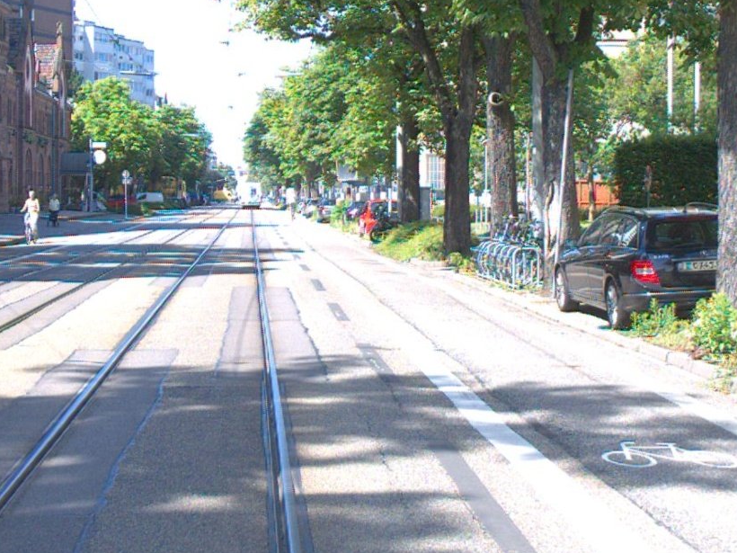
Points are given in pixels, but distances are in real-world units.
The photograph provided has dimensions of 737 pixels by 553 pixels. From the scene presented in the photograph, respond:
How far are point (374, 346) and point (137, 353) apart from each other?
247 centimetres

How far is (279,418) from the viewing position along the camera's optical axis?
10204 mm

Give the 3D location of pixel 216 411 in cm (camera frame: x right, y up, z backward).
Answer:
(-108, -90, -1024)

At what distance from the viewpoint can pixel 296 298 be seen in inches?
835

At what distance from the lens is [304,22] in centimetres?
4277

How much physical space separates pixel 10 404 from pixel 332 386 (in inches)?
101

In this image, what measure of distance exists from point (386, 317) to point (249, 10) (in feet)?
69.4

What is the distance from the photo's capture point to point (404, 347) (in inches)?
583

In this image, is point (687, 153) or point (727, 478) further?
point (687, 153)

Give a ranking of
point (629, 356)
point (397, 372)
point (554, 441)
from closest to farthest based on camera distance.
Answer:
point (554, 441) → point (397, 372) → point (629, 356)

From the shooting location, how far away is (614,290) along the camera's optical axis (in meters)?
18.4

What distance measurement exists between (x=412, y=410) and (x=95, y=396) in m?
2.53

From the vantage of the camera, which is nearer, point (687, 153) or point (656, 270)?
point (656, 270)

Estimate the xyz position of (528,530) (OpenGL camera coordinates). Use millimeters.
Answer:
(703, -1069, -6542)

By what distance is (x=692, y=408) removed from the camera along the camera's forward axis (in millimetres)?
10860

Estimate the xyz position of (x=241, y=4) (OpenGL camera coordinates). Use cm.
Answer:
(-342, 697, -3864)

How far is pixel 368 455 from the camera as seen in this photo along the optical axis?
866 centimetres

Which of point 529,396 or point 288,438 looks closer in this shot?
point 288,438

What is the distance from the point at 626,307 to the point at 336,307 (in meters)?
3.93

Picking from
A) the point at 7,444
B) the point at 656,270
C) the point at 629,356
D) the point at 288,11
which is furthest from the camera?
the point at 288,11

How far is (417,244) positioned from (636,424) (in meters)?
28.0

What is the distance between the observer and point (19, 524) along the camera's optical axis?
6.71 m

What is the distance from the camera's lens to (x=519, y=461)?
8602 mm
